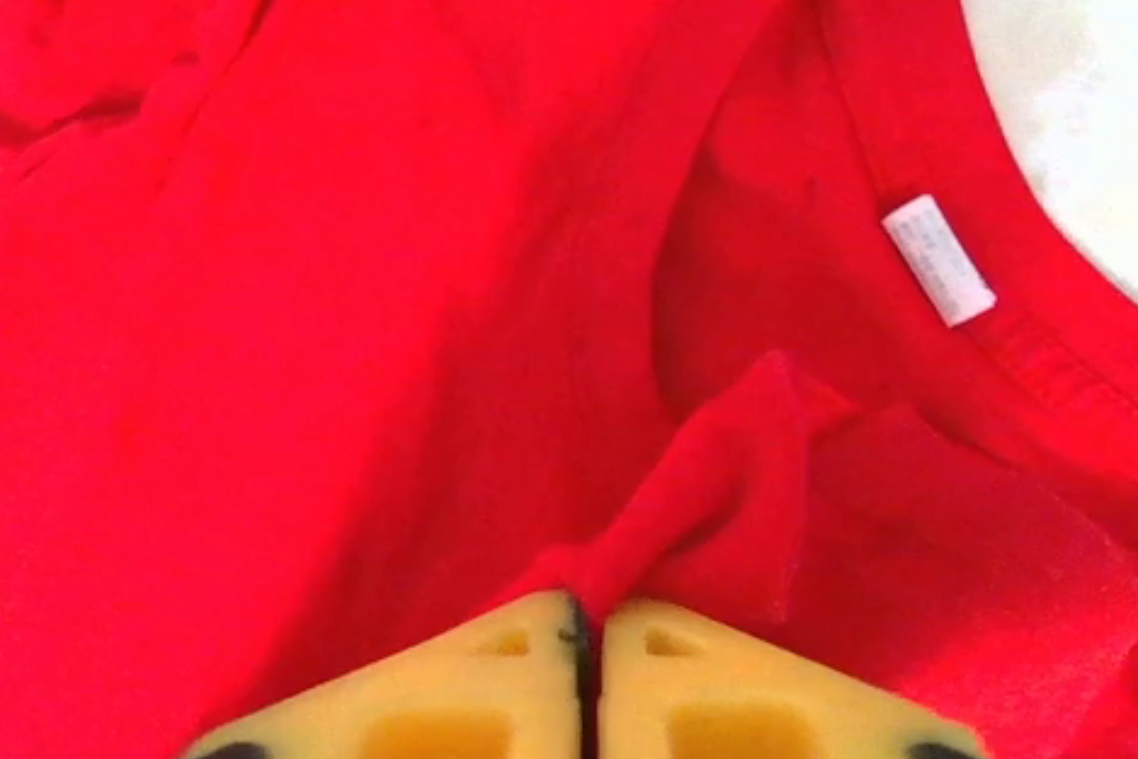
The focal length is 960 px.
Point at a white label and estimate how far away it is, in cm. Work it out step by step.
Position in the image: (918, 229)
Opposite edges: (905, 207), (973, 316)
Size in pixels = sqrt((973 - 905)^2 + (316 - 207)^2) = 128 px
Physical size ≈ 2.5 cm
Distance = focal length * physical size / size in pixels = 960 * 2.5 / 128 = 18.8 cm
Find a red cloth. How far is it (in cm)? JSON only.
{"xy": [374, 248], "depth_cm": 23.2}
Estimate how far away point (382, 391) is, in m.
0.229
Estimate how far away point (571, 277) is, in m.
0.213
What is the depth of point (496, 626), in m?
0.082
